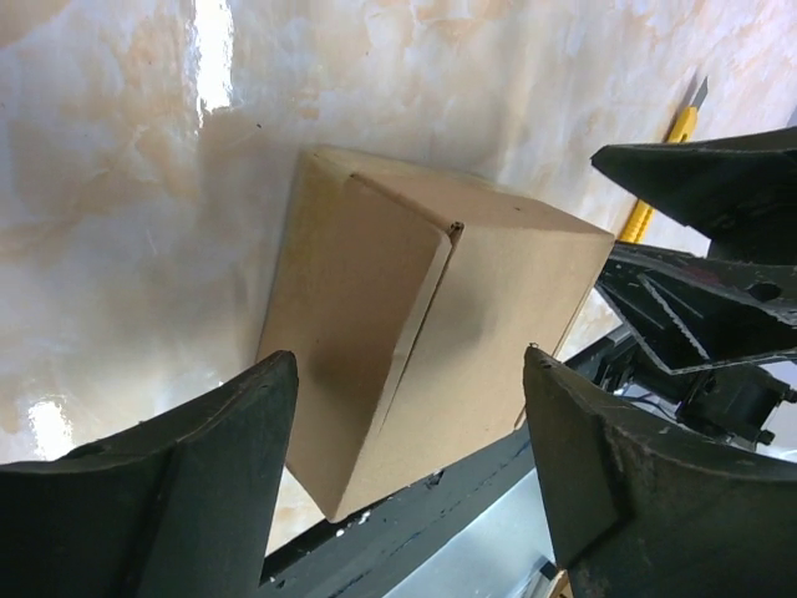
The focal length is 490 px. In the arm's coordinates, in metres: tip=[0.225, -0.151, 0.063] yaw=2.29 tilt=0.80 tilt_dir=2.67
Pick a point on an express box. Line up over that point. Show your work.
Express box: pixel (422, 336)
Going straight down, the gripper lands at: (408, 362)
Error right in the picture ≈ -0.003 m
Error up in the picture ≈ 0.017 m
Picture right, in the arm's axes = (cos(yaw), sin(yaw)) = (cos(2.29), sin(2.29)) = (-0.659, 0.752)
Picture up, in the arm's axes = (-sin(yaw), cos(yaw)) = (-0.752, -0.659)
Move = error right × picture right + error up × picture up = -0.003 × (-0.659, 0.752) + 0.017 × (-0.752, -0.659) = (-0.011, -0.013) m
Target = tip + move = (0.225, -0.151) + (-0.011, -0.013) = (0.214, -0.164) m
Length of the move = √((-0.011)² + (-0.013)²) = 0.017 m
Already lined up (within 0.02 m)? 0.017 < 0.02, so yes
